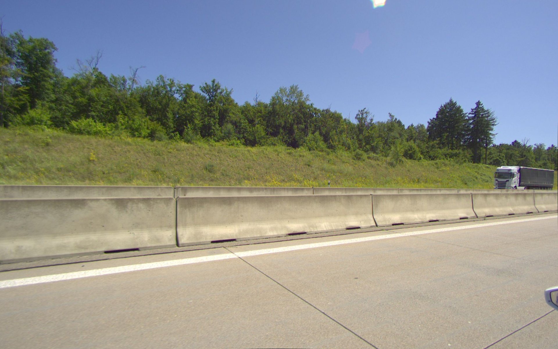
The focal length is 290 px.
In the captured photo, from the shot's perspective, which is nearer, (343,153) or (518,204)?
(518,204)

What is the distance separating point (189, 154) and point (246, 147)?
8489 mm

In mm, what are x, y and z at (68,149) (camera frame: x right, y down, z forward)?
(-20794, -2590, 28031)

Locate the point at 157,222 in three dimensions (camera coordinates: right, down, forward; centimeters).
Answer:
(-258, 92, 596)

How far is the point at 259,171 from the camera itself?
36.0 meters

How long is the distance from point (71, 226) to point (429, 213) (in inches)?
425

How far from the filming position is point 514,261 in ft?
17.2

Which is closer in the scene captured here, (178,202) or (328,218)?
(178,202)

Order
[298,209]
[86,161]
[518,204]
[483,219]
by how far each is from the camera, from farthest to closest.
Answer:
[86,161] > [518,204] > [483,219] > [298,209]

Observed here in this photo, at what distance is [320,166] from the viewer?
42.9 metres

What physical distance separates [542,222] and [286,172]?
2921cm

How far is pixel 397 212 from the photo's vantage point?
384 inches

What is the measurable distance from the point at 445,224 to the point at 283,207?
5477 mm

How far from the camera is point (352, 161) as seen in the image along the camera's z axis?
47.9m

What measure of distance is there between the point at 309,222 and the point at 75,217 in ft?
17.1

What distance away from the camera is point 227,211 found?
6667mm

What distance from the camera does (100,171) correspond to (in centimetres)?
2678

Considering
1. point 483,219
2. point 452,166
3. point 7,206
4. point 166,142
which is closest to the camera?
point 7,206

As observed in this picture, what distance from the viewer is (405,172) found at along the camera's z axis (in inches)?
2036

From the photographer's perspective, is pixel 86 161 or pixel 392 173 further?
pixel 392 173

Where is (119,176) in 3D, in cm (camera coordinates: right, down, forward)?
(-1518, -4, 2679)

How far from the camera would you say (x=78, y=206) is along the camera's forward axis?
524 cm

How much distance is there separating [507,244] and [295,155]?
36781 mm
